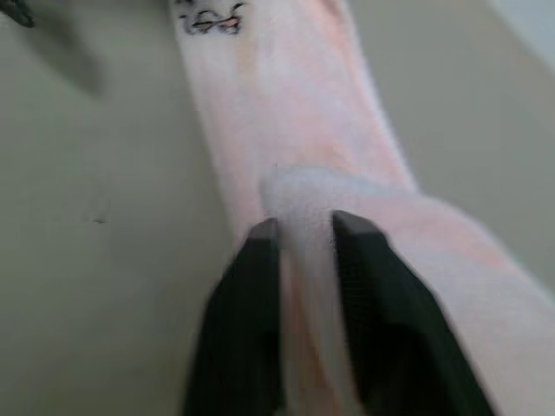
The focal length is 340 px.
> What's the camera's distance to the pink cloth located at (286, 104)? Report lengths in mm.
about 176 mm
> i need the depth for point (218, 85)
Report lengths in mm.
about 177 mm
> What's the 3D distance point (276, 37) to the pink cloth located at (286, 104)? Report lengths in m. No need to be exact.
about 0.05 m
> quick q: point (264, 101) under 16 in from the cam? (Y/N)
Y
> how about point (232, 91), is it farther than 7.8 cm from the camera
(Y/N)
Y
